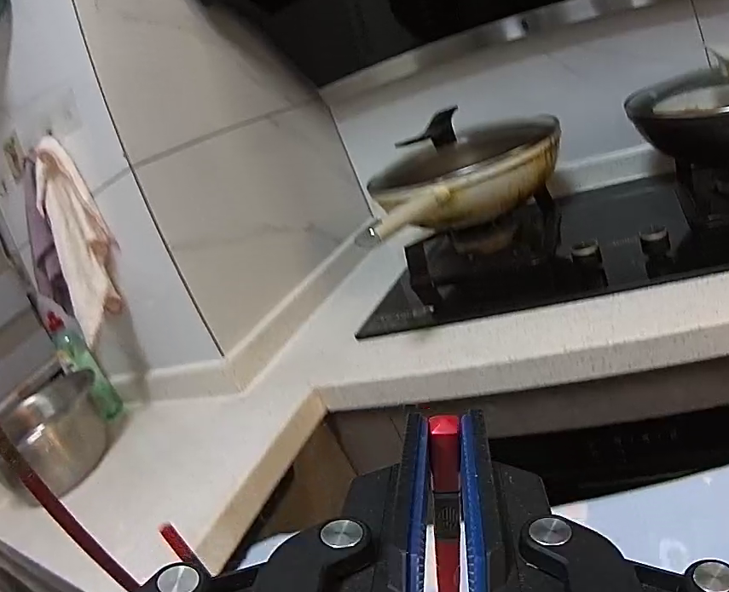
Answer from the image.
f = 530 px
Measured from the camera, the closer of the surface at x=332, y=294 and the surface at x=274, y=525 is the surface at x=274, y=525.
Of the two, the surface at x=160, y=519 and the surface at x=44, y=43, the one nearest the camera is the surface at x=160, y=519.
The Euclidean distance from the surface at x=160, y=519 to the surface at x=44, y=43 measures 67.8 cm.
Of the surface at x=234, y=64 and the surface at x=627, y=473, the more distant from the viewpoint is the surface at x=234, y=64.
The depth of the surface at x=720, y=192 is 63.3 cm.
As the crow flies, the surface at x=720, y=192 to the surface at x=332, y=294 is 68.5 cm.
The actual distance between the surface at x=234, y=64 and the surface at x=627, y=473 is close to 89.9 cm.
